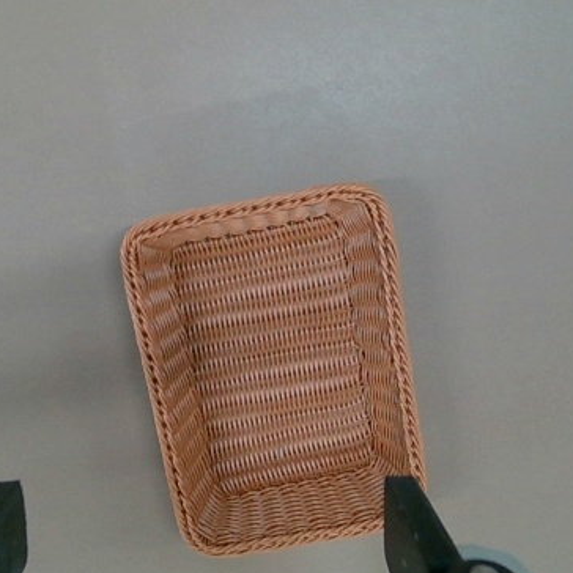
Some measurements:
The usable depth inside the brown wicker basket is 5.9 cm.
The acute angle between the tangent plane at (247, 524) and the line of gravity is 26 deg.
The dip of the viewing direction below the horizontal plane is 78 deg.
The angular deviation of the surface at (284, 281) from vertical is 90 deg.
